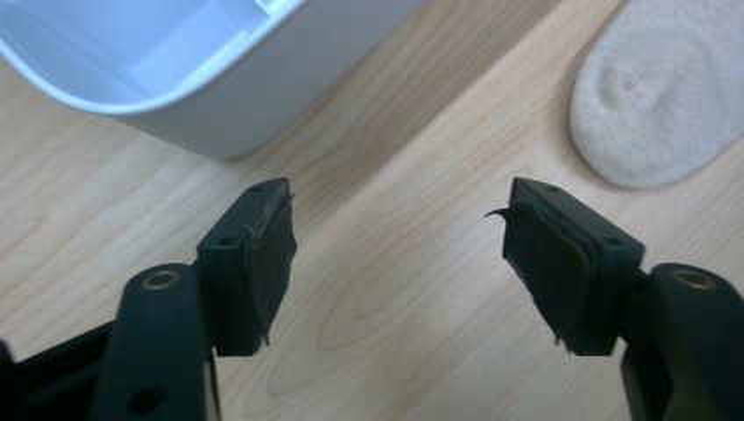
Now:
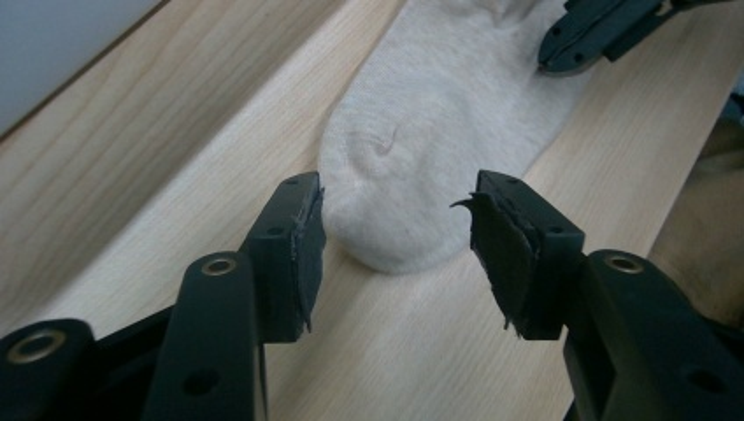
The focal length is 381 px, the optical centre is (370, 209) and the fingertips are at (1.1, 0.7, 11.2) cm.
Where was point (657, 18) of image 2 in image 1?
out of view
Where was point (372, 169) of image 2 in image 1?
[618, 100]
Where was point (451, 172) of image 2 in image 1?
[692, 107]
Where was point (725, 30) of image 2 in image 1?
out of view
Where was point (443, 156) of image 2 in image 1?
[685, 94]
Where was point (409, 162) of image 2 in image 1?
[649, 98]
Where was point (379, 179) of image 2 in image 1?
[621, 110]
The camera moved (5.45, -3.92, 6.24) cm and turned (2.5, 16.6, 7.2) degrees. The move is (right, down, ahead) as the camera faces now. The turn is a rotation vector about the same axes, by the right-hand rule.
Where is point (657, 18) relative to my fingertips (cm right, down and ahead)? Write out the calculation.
In image 1: out of view, so can't triangulate
Depth ≈ 12.8 cm
Right of the camera = (x - centre x) × depth / focal length = (657 - 370) × 12.8 / 381 = 9.6 cm
Down from the camera = (y - centre y) × depth / focal length = (18 - 209) × 12.8 / 381 = -6.4 cm
Offset = (right, down, depth) - fingertips = (9.6, -6.4, 12.8) - (1.1, 0.7, 11.2) = (8.5, -7.1, 1.6) cm
Between the fingers? no
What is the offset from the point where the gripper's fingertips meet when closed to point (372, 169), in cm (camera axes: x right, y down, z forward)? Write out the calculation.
In image 1: (618, 100)
Lens distortion: small
With the camera's turn undone = (618, 100) rotated by (-2.5, -16.6, -7.2) degrees = (469, 110)
Parallax in x = 469 - 372 = 97 px
Pixels from centre = 469 - 370 = 99 px
Depth = (focal length × move right - pixels from centre × move ahead) / parallax = (381 × 5.45 - 99 × 6.24) / 97 = (2076.45 - 617.76) / 97 = 1458.69 / 97 = 15.0 cm
Right of the camera = (x - centre x) × depth / focal length = (372 - 370) × 15.0 / 381 = 0.1 cm
Down from the camera = (y - centre y) × depth / focal length = (169 - 209) × 15.0 / 381 = -1.6 cm
Offset = (right, down, depth) - fingertips = (0.1, -1.6, 15.0) - (1.1, 0.7, 11.2) = (-1.0, -2.3, 3.8) cm
Between the fingers? no
